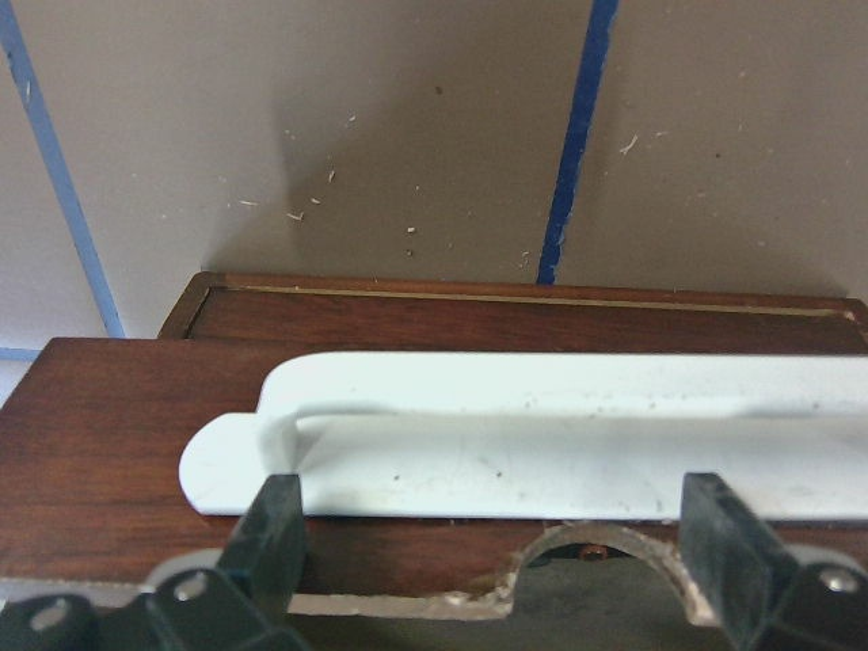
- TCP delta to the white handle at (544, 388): Right: 12 millimeters, then up: 25 millimeters, then back: 6 millimeters
